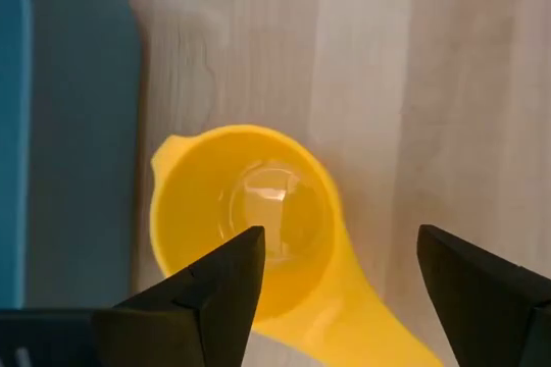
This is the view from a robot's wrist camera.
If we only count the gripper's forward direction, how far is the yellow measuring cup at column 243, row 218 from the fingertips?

~5.7 cm

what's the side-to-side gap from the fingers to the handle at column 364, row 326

right by 0.8 cm

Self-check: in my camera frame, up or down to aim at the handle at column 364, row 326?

down

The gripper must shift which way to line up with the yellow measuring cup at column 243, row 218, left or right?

left

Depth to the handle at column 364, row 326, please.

~12.4 cm

